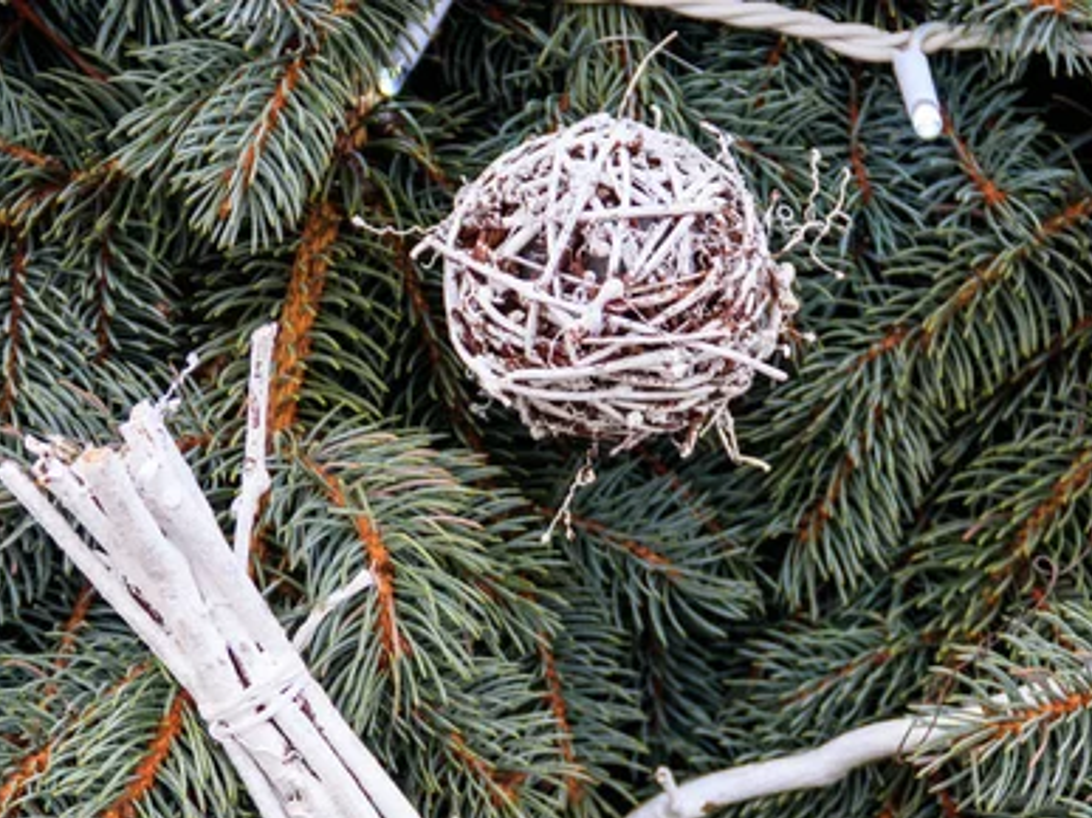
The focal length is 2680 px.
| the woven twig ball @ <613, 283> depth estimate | 0.62 m. |
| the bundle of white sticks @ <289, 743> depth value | 0.63 m. |
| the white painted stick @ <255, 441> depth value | 0.63 m. |
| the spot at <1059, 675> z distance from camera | 0.66 m. |
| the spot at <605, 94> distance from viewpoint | 0.71 m. |
